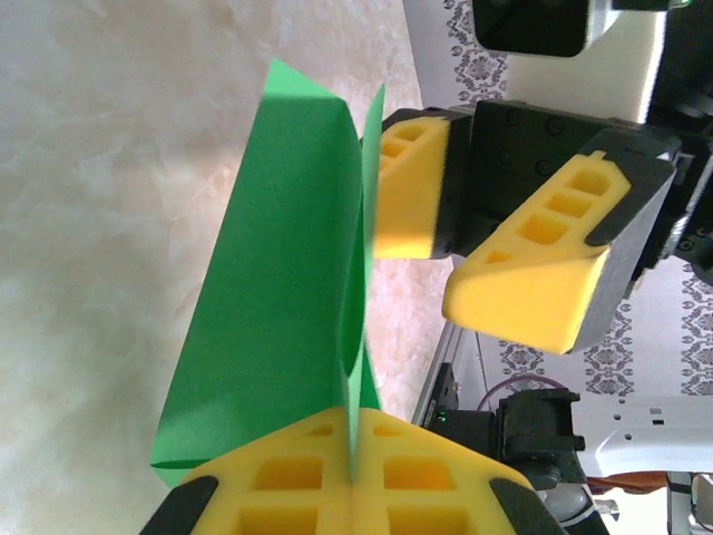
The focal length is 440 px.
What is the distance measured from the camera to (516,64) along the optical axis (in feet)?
0.546

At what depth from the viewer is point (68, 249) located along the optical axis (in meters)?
0.145

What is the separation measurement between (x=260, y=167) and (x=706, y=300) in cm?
74.2

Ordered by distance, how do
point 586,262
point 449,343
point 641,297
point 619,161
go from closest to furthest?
point 586,262
point 619,161
point 449,343
point 641,297

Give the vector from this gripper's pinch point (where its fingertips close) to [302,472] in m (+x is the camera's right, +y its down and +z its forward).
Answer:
(-0.009, -0.001, -0.021)

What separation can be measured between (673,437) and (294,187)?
1.336 ft

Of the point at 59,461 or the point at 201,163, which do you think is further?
the point at 201,163

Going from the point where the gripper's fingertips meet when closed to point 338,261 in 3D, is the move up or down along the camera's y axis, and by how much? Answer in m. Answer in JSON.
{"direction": "up", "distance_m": 0.037}

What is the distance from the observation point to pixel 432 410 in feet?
1.571

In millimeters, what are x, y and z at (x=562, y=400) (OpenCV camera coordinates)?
(205, 125, 419)

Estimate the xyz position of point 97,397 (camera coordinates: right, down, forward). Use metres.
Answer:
(-0.087, 0.043, 0.150)

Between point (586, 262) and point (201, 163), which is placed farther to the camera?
point (201, 163)

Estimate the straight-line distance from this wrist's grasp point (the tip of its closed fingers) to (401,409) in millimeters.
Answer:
338

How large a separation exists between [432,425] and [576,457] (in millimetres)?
141

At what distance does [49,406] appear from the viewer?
13.6 centimetres

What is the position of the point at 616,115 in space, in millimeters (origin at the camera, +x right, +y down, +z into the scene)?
(93, -54, 151)

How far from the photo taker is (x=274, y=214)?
10.7cm

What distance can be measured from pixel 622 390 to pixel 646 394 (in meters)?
0.036

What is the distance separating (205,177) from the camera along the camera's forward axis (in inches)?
8.10

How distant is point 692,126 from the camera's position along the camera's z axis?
0.182 metres

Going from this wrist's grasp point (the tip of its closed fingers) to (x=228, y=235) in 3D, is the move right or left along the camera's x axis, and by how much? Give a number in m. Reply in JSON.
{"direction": "left", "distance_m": 0.030}

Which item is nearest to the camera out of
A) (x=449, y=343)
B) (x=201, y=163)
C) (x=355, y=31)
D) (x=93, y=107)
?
(x=93, y=107)

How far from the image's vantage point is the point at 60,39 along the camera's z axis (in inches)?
5.83

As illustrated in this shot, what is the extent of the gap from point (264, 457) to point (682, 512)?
677 mm

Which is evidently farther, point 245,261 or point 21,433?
point 21,433

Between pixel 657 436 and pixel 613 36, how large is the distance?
35.5 centimetres

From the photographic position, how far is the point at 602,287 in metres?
0.113
